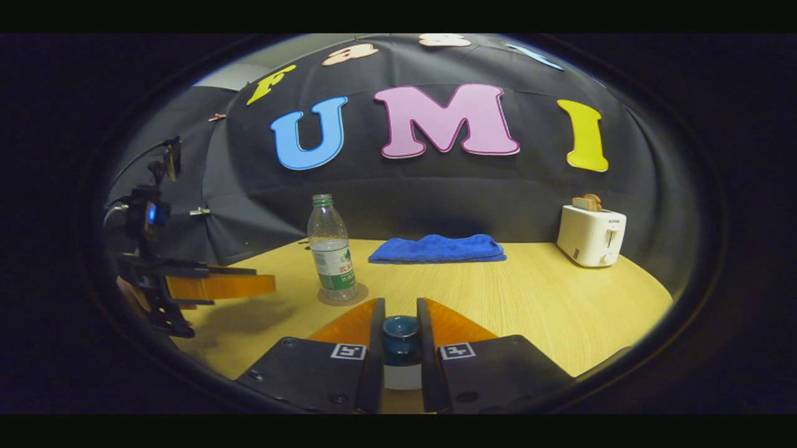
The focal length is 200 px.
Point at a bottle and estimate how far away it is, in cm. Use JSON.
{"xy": [327, 235], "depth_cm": 31.5}
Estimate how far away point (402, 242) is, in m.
0.615
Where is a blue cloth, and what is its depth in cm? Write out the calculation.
Location: (436, 249)
Opposite edges: (376, 249), (502, 248)
Size in the image = √((502 − 376)² + (249 − 248)²) = 126 px
Actual size ≈ 35.2 cm
Distance = focal length × actual size / size in the image = 200 × 35.2 / 126 = 55.9 cm
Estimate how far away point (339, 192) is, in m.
0.635
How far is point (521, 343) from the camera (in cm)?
6.1
